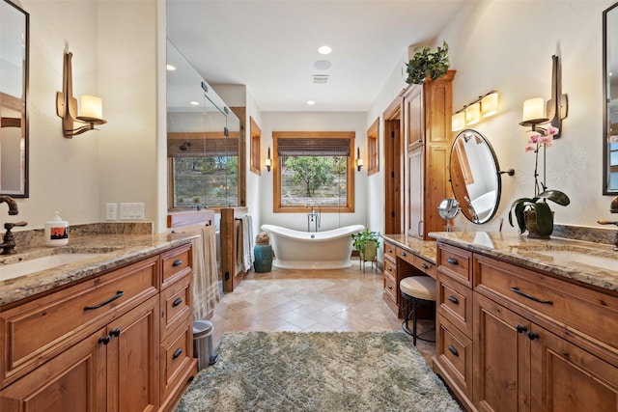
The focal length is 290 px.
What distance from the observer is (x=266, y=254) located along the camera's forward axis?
4.57 meters

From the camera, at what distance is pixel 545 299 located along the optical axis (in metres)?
1.02

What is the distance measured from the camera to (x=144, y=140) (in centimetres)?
189

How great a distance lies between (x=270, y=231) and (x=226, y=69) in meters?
2.49

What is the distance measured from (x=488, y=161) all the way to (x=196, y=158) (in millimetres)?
2421

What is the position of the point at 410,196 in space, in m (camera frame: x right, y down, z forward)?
(1.11, -0.11, 3.15)

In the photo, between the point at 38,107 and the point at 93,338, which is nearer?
the point at 93,338

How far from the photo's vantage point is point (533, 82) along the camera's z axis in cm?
177

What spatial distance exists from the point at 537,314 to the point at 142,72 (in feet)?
8.03

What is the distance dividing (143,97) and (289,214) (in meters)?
3.94

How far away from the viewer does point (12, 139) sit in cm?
134

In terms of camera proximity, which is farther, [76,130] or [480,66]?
[480,66]

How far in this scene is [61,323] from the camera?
89 centimetres

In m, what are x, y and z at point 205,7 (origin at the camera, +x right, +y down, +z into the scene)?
(-0.91, -1.75, 2.53)

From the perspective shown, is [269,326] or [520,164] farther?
[269,326]

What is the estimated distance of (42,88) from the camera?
1.52m

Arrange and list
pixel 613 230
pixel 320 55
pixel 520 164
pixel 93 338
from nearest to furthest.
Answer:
pixel 93 338, pixel 613 230, pixel 520 164, pixel 320 55

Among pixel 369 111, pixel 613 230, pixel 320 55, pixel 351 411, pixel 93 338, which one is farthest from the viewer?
pixel 369 111

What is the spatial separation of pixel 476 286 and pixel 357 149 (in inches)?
177

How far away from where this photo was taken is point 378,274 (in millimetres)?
4418

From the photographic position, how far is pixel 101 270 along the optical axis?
102 centimetres

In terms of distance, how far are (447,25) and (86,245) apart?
11.1ft

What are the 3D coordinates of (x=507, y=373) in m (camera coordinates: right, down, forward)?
(0.83, 0.70, 1.20)
